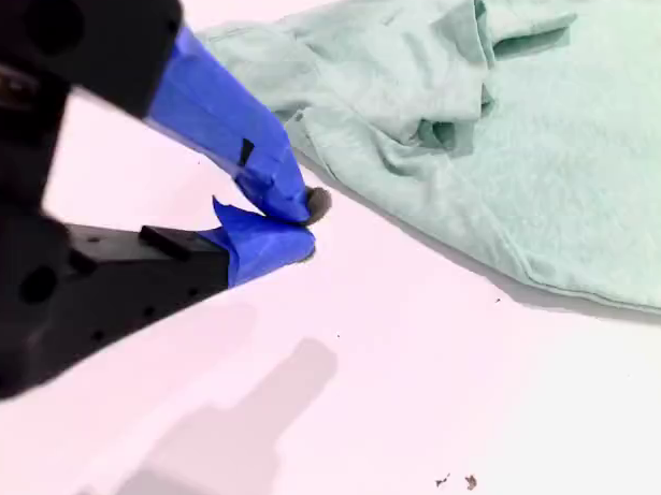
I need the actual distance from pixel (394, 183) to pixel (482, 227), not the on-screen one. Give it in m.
0.047

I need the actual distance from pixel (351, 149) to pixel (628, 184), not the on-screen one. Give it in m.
0.122

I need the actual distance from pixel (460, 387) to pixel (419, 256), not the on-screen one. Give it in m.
0.062

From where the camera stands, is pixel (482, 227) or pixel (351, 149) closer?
pixel (482, 227)

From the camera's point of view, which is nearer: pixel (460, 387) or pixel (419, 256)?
pixel (460, 387)

